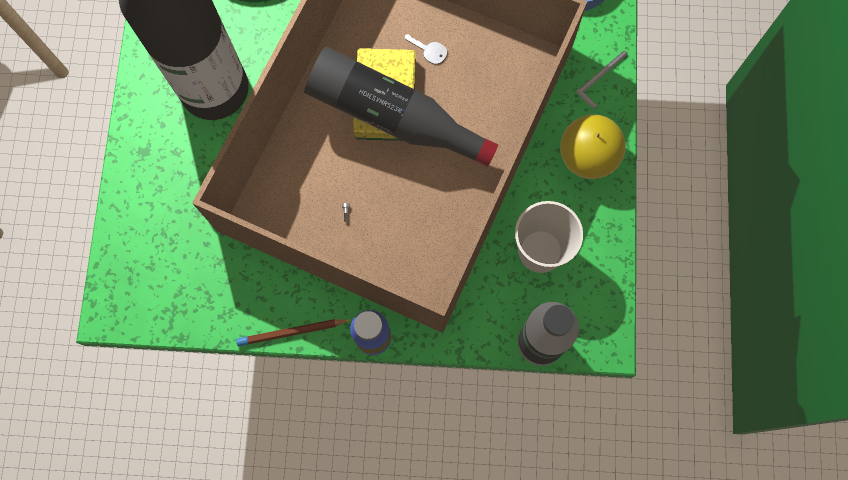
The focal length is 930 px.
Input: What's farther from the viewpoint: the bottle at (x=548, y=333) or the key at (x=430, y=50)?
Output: The key.
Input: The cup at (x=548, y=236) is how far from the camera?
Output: Approx. 1118 mm.
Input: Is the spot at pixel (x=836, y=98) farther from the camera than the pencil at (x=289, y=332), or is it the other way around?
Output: The spot at pixel (x=836, y=98).
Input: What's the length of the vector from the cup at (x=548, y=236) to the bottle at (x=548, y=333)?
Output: Approx. 198 mm.
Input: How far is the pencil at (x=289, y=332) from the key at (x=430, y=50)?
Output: Approx. 395 mm.
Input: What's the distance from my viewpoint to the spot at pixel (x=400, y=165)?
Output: Approx. 1143 mm.
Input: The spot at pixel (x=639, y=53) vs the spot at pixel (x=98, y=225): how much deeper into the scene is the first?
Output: Approx. 917 mm.
